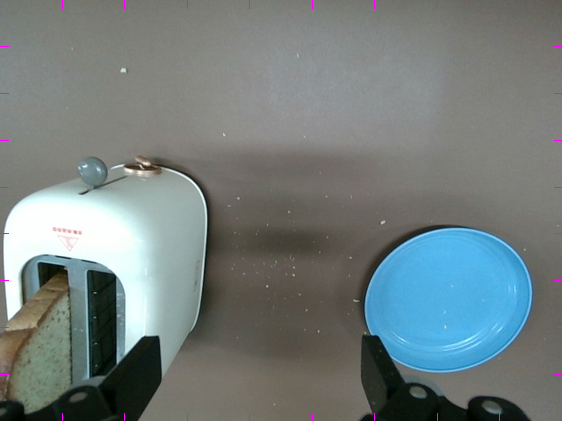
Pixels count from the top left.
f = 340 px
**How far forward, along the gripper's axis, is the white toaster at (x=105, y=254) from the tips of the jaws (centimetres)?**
10.5

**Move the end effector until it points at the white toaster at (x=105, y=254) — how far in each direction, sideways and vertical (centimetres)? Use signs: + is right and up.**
-13.0, 2.1

